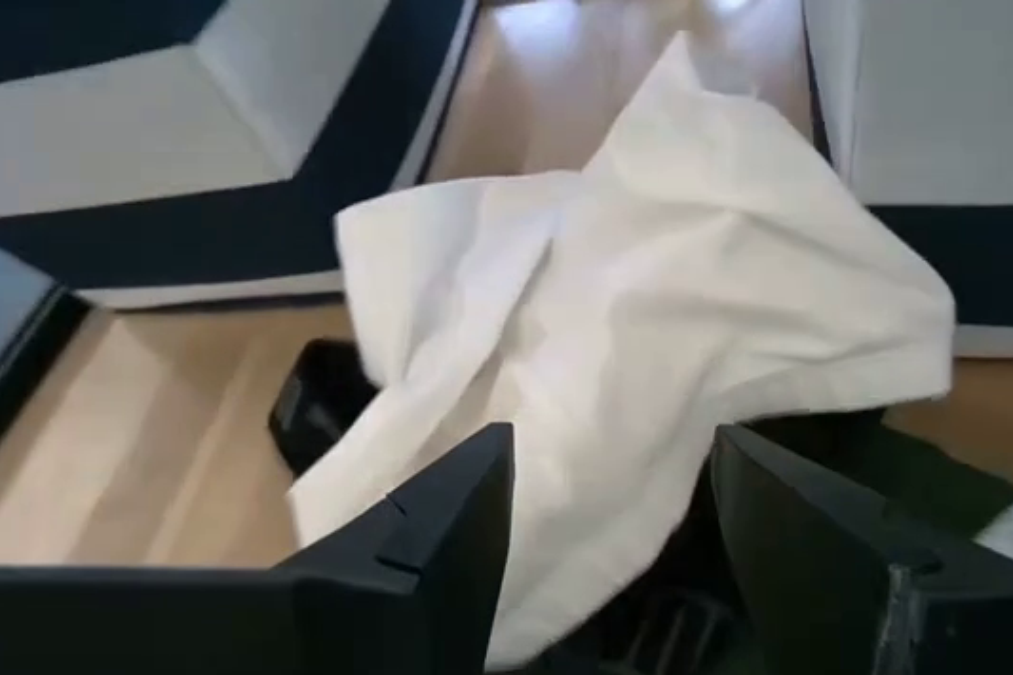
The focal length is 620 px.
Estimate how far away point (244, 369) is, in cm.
35.1
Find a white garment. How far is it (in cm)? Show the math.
Location: (669, 293)
Opposite edges: (298, 524), (835, 178)
Size in the image = sqrt((835 - 298)^2 + (524 - 178)^2) = 639 px
True size: about 18.4 cm
Depth = focal length * true size / size in the image = 620 * 18.4 / 639 = 17.9 cm
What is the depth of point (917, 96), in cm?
14.5
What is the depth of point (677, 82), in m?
0.18
